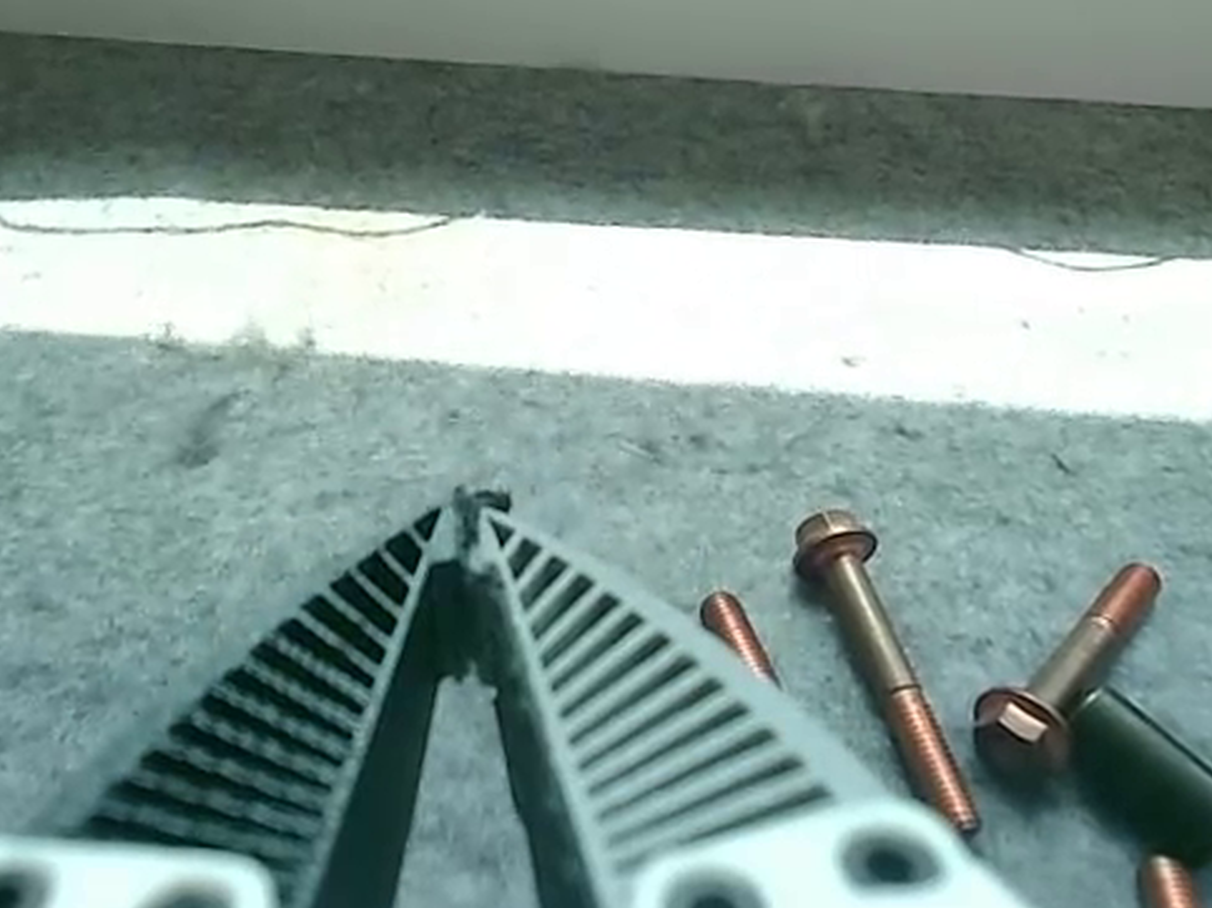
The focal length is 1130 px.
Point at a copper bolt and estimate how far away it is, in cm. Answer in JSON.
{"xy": [834, 540], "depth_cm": 26.7}
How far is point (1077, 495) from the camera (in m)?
0.305
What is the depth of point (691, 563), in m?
0.278
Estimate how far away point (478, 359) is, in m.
0.329
